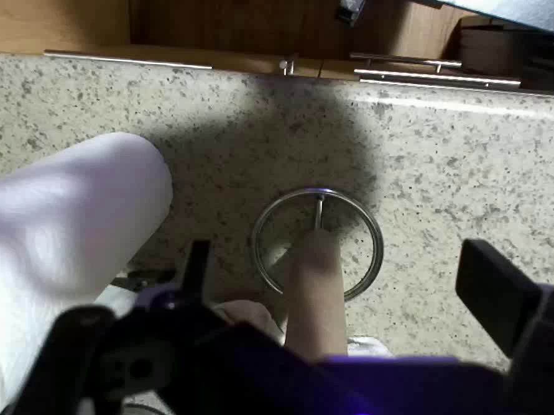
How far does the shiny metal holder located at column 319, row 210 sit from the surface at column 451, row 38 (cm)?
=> ~77.7 cm
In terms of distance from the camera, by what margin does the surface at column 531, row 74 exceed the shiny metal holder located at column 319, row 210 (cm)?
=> ~26.2 cm
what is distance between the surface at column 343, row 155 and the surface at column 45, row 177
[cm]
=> ~25.9 cm
